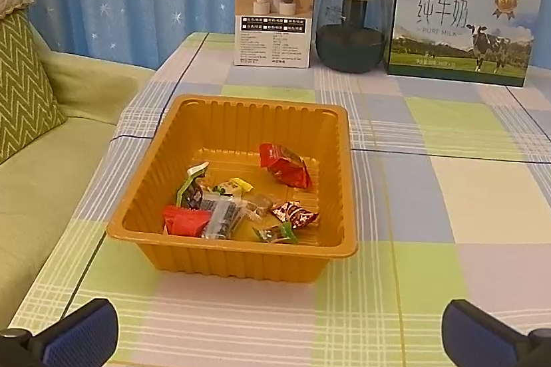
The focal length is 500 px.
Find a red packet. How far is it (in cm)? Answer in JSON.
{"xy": [287, 165], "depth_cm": 56.3}
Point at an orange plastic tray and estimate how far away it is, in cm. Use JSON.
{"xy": [227, 122], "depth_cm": 61.9}
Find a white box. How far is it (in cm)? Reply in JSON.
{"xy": [275, 12], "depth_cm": 81.3}
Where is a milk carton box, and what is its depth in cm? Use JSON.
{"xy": [464, 18], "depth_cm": 80.0}
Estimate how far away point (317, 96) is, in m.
0.78
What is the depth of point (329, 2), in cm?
82.2
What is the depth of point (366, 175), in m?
0.61
